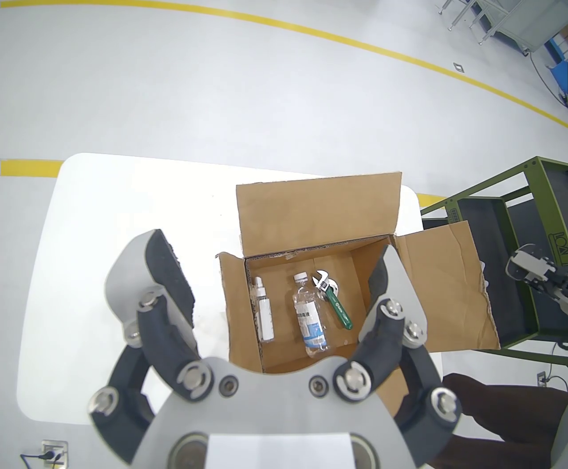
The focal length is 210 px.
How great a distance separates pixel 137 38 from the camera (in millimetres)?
1325

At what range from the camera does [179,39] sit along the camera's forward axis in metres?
1.391

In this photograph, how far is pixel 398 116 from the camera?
1662 mm

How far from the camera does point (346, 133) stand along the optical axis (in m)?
1.498

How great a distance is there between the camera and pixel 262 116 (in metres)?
1.384

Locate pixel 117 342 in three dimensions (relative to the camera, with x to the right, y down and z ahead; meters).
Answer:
(-0.332, 0.220, 0.422)

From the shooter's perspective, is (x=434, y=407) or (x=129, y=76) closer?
(x=434, y=407)

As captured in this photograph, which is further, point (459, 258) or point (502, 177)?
point (502, 177)

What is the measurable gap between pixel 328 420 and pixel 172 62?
1892mm

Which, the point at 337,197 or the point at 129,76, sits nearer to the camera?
the point at 337,197

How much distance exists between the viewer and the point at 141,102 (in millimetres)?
1222

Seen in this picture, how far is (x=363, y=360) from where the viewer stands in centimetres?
6.9

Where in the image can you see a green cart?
(524, 221)

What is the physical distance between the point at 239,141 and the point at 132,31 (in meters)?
1.129

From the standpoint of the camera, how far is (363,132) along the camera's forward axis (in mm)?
1535

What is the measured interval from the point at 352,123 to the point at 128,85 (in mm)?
1503

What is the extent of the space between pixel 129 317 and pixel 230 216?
1.524 ft

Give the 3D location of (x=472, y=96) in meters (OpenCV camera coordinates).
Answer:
(2.024, -1.444, 2.001)
